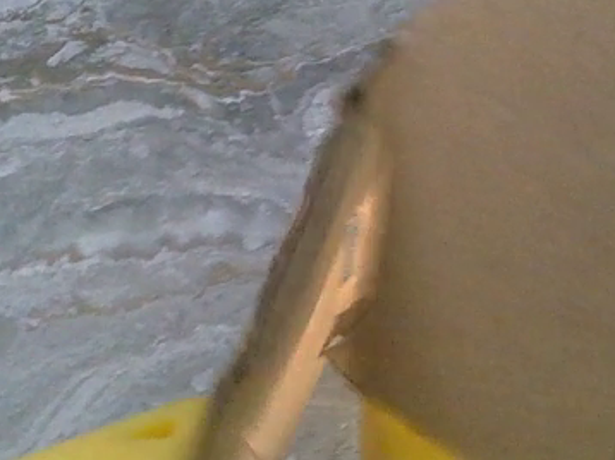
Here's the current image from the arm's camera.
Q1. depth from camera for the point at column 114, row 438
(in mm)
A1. 78 mm

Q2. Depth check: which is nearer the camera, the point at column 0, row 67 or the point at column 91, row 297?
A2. the point at column 91, row 297

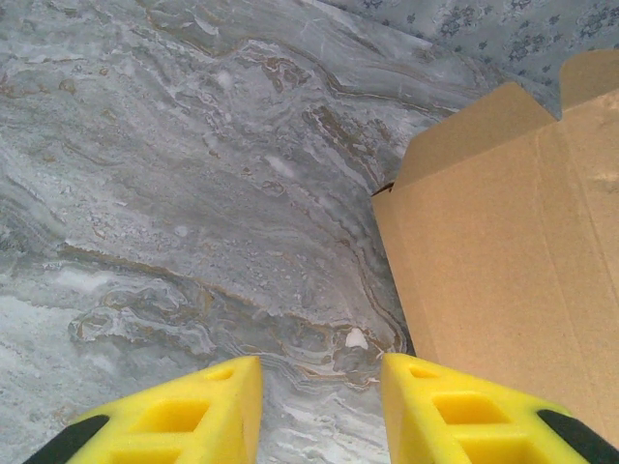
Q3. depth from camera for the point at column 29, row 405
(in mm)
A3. 250 mm

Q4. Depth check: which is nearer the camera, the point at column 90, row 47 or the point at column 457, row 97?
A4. the point at column 90, row 47

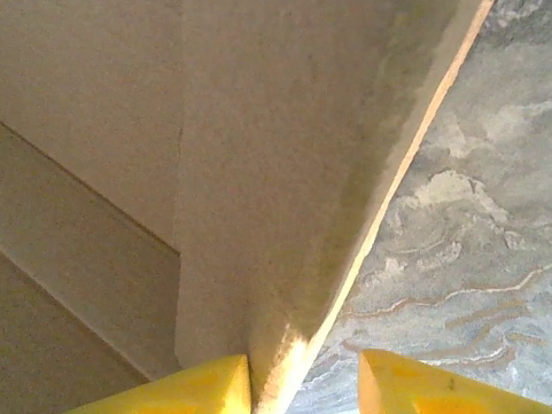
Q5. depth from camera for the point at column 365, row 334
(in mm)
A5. 134 mm

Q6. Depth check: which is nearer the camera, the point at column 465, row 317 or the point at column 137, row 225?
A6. the point at column 465, row 317

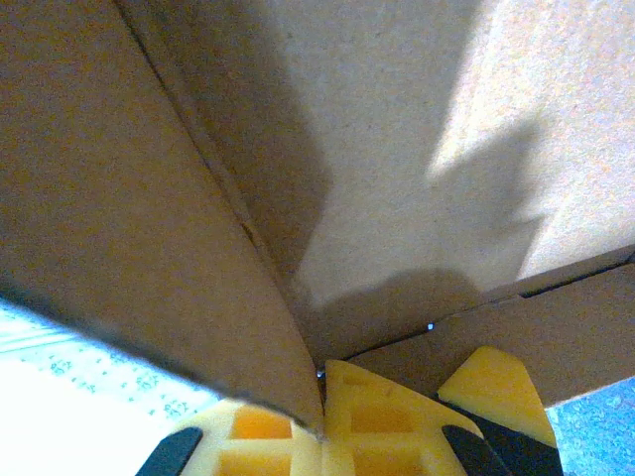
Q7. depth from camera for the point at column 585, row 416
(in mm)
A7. 227 mm

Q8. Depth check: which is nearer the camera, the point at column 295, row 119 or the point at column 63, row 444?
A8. the point at column 295, row 119

